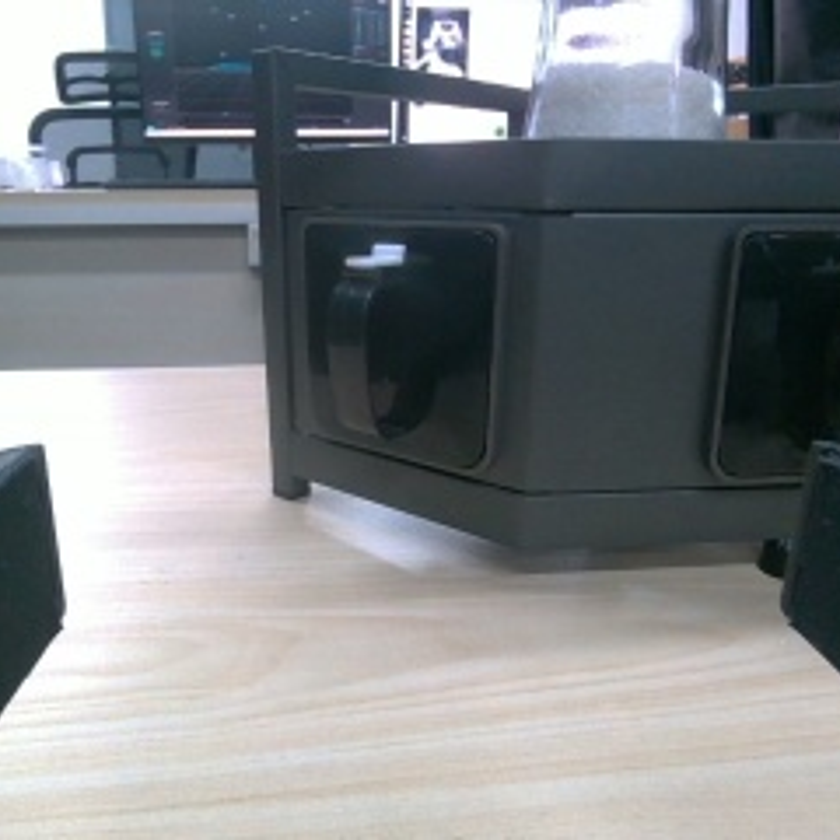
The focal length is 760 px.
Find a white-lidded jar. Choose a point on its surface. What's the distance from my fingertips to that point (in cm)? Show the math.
Where the fingertips would meet: at (411, 472), depth ≈ 11.4 cm
White-lidded jar: at (631, 57), depth ≈ 24.6 cm
Ahead = object depth − fingertip depth = 24.6 − 11.4 = 13.2 cm
Right of the fingertips ≈ 8.3 cm
Down from the fingertips ≈ -12.6 cm
Straight-line distance = √(ahead² + right² + down²) = √(13.2² + 8.3² + (-12.6)²) = 20.0 cm
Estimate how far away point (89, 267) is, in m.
1.587
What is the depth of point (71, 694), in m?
0.155
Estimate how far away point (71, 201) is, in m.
1.539
